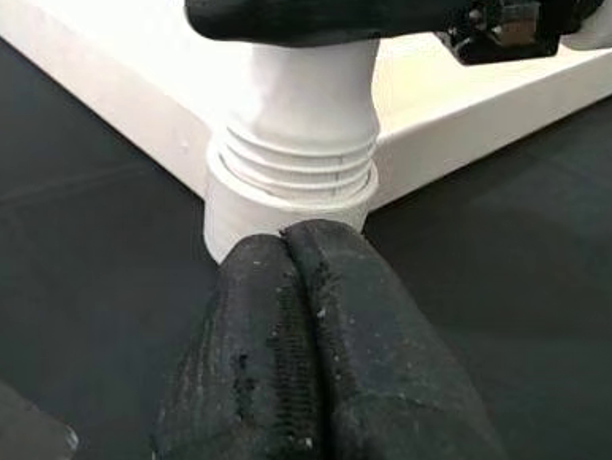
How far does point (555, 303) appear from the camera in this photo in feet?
0.74

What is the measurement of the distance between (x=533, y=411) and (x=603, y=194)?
5.74 inches

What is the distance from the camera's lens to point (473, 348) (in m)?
0.20

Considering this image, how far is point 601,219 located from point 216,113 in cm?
16.5

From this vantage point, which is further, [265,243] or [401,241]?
[401,241]

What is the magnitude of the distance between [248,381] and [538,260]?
0.20m

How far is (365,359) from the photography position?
0.07 m

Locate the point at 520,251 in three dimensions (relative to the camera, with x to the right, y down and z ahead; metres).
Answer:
(0.076, 0.008, 0.246)

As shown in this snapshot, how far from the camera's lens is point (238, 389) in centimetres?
6.1

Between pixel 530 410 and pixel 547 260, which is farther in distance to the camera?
pixel 547 260

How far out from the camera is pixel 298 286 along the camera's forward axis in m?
0.08

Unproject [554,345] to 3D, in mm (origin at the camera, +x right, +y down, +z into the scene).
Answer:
(74, 34, 209)

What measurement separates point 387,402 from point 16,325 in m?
0.14

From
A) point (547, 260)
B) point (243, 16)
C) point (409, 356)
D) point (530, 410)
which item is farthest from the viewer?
point (547, 260)

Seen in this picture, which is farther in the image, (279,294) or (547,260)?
(547,260)

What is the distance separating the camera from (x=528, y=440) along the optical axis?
17.6cm

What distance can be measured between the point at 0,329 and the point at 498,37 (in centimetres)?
14.6

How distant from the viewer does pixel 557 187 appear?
0.958 feet

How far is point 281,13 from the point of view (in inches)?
5.22

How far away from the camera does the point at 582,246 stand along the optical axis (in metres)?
0.26

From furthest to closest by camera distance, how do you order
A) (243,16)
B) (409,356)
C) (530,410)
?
1. (530,410)
2. (243,16)
3. (409,356)

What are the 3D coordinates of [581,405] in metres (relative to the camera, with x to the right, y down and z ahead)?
(0.074, 0.047, 0.190)

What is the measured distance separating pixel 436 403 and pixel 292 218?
109 mm
